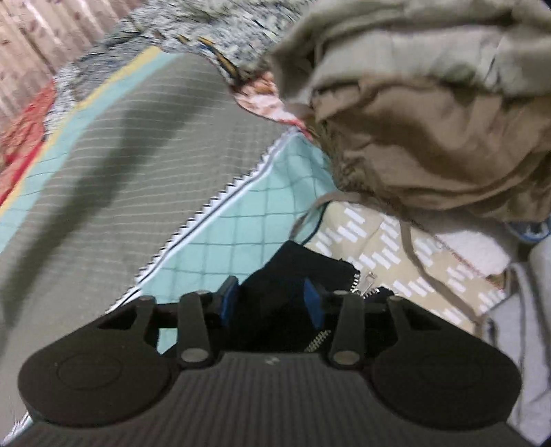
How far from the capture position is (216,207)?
218 millimetres

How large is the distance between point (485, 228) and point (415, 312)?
119 millimetres

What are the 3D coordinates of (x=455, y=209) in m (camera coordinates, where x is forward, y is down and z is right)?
(0.154, -0.010, 0.129)

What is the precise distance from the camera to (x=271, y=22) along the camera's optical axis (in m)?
0.302

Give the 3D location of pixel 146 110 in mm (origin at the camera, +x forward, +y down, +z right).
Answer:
(280, -142, -158)

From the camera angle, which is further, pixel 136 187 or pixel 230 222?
pixel 136 187

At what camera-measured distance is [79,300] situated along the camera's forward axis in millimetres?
213

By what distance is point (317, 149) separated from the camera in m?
0.213

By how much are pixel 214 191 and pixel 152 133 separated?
142mm

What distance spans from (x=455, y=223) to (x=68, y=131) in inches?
16.96

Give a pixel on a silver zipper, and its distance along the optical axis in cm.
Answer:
[365,282], 15.5 cm

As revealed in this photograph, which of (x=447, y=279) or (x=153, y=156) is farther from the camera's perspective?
(x=153, y=156)

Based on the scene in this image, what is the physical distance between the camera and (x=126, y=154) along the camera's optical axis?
0.926 ft

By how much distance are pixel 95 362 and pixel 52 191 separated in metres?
0.319

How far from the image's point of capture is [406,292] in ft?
0.473

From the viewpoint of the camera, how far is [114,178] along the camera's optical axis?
0.279 m

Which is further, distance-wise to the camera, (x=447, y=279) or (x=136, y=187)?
(x=136, y=187)

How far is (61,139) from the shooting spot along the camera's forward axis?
25.2 centimetres
